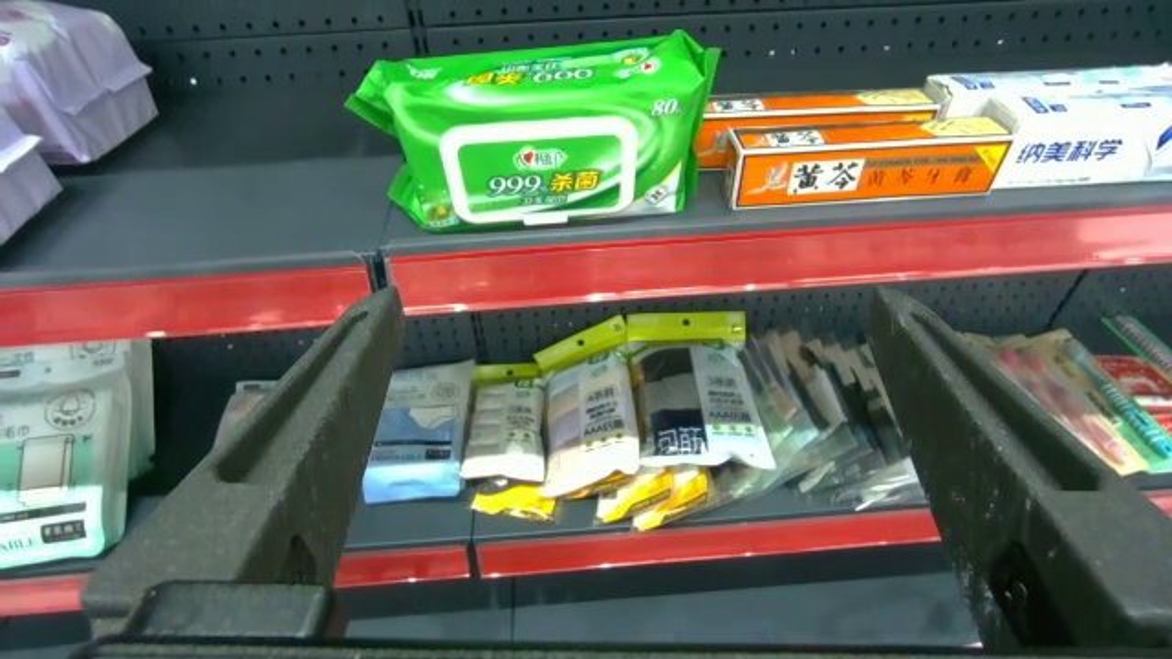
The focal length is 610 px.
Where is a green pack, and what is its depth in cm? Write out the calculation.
Location: (533, 141)
Endpoints: (530, 50), (548, 223)
Size in the image = √((548 − 530)² + (223 − 50)²) = 174 px
Real size ≈ 10.5 cm
Depth = focal length × real size ÷ size in the image = 610 × 10.5 ÷ 174 = 36.8 cm
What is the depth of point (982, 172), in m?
0.423
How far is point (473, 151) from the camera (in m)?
0.349
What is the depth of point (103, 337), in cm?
40.5
